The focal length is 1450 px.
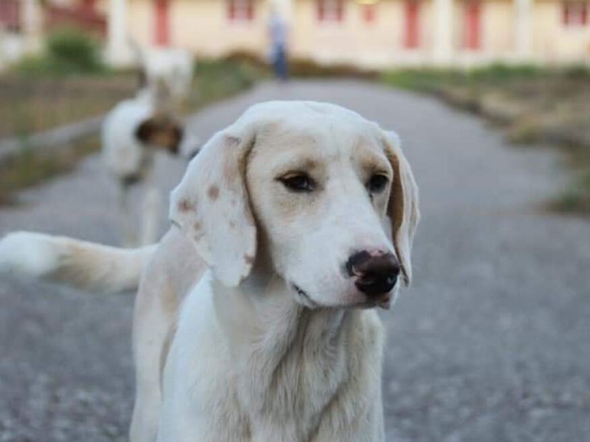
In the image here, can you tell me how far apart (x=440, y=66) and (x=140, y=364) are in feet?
155

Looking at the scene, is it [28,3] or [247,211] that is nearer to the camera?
[247,211]

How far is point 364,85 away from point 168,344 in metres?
39.6

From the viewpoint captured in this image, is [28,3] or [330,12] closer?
[28,3]

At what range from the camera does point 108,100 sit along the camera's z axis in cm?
2499

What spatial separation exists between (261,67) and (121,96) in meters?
22.7

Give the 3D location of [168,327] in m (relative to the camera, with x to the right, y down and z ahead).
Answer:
(-0.33, 0.28, 3.82)

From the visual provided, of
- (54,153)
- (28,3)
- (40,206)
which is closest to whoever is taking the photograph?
(40,206)

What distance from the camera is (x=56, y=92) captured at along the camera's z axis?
25.4 m

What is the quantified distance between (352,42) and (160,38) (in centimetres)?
736

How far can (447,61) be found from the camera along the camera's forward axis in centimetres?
5316

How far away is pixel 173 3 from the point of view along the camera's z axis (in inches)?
2196

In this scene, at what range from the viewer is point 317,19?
2221 inches

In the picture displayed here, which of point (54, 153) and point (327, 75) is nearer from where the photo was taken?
point (54, 153)

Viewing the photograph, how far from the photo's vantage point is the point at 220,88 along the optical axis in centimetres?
3167

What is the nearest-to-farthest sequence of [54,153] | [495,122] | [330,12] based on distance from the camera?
1. [54,153]
2. [495,122]
3. [330,12]

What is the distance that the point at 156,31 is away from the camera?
5583 centimetres

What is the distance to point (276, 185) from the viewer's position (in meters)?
3.16

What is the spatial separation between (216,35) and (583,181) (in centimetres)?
4401

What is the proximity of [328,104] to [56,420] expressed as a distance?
2517 millimetres

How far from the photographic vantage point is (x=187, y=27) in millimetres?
55831

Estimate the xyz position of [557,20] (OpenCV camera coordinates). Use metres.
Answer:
(10.20, -7.79, 56.18)

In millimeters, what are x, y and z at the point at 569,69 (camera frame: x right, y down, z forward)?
(7422, -4095, 39149)
